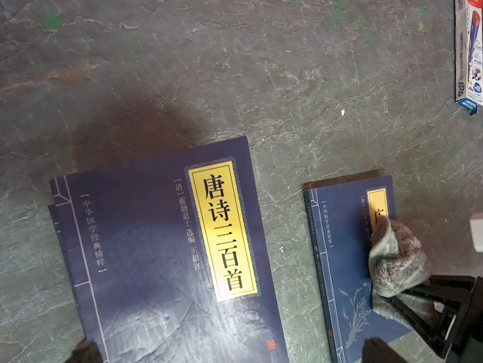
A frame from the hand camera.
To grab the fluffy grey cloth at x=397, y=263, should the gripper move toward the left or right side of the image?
right

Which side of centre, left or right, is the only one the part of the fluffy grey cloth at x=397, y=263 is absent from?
left

